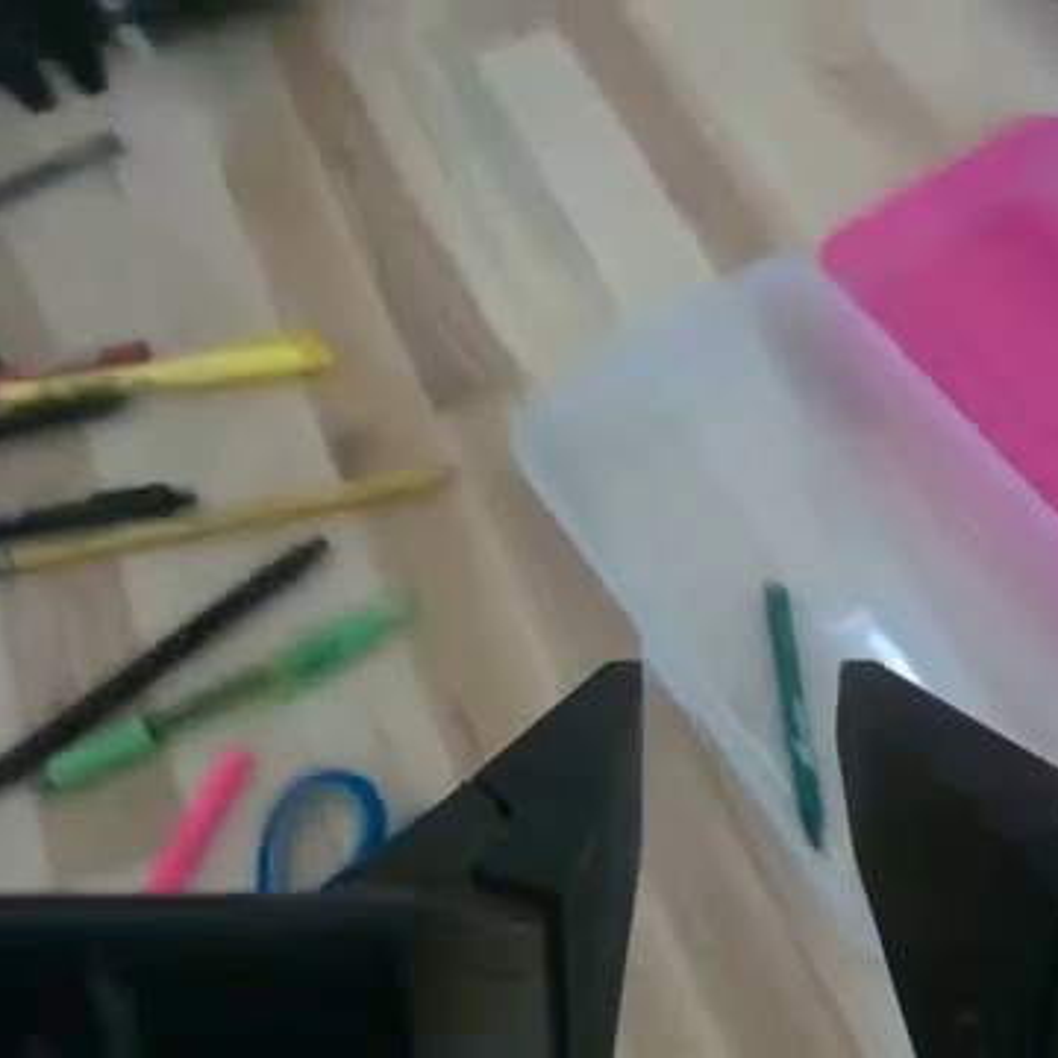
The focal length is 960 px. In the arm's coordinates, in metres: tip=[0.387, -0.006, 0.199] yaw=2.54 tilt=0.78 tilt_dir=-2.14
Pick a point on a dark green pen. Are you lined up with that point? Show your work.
Dark green pen: at (789, 686)
Where the gripper would land if lowered vertically: (712, 870)
Error right in the picture ~ 0.027 m
Error up in the picture ~ 0.059 m
Picture right, in the arm's axes = (cos(yaw), sin(yaw)) = (cos(2.54), sin(2.54)) = (-0.824, 0.566)
Picture up, in the arm's axes = (-sin(yaw), cos(yaw)) = (-0.566, -0.824)
Move = error right * picture right + error up * picture up = 0.027 * (-0.824, 0.566) + 0.059 * (-0.566, -0.824) = (-0.056, -0.033) m
Goal = tip + move = (0.387, -0.006) + (-0.056, -0.033) = (0.331, -0.039) m
Distance to move = sqrt((-0.056)**2 + (-0.033)**2) = 0.065 m
Lined up (within 0.02 m)? 0.065 >= 0.02, so no
